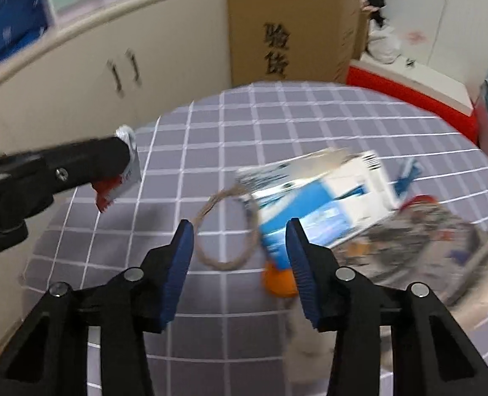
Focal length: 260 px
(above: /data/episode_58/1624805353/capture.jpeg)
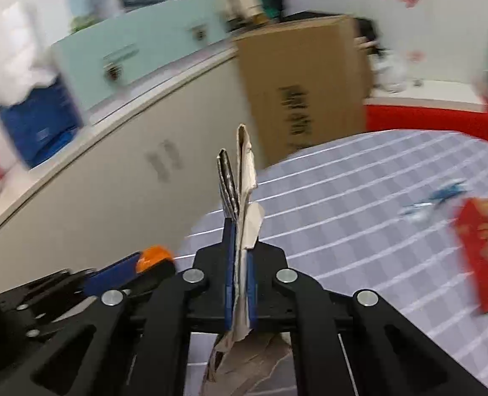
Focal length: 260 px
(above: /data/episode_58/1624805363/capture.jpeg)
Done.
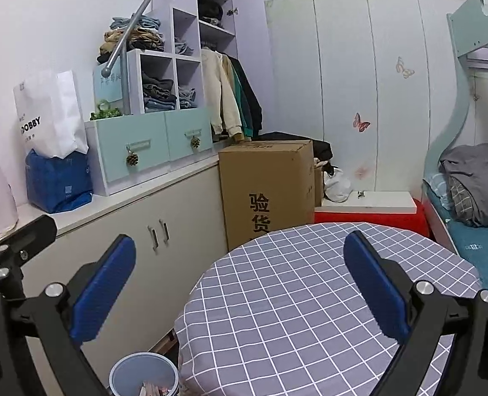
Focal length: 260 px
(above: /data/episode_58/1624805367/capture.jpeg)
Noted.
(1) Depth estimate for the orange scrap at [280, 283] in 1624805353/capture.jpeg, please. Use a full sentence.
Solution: From the lens, the orange scrap at [280, 283] in 1624805353/capture.jpeg is about 16.7 cm away.
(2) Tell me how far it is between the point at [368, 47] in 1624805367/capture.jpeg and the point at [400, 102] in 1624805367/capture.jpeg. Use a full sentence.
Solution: Measured point to point, the point at [368, 47] in 1624805367/capture.jpeg and the point at [400, 102] in 1624805367/capture.jpeg are 44.0 cm apart.
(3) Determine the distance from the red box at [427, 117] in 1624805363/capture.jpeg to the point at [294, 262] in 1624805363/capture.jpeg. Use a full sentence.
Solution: The actual distance between the red box at [427, 117] in 1624805363/capture.jpeg and the point at [294, 262] in 1624805363/capture.jpeg is close to 117.0 cm.
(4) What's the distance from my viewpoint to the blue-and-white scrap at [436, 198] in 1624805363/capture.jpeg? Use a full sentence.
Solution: As far as I can tell, the blue-and-white scrap at [436, 198] in 1624805363/capture.jpeg is 24.9 cm from the camera.
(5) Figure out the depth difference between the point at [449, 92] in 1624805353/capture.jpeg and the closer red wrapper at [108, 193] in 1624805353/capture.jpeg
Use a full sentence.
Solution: With the red wrapper at [108, 193] in 1624805353/capture.jpeg set to zero depth, the point at [449, 92] in 1624805353/capture.jpeg sits at 76.3 cm.
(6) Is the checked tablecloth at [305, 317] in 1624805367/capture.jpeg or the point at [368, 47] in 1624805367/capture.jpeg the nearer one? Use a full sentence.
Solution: Of the two, the checked tablecloth at [305, 317] in 1624805367/capture.jpeg and the point at [368, 47] in 1624805367/capture.jpeg, the one nearest the camera is the checked tablecloth at [305, 317] in 1624805367/capture.jpeg.
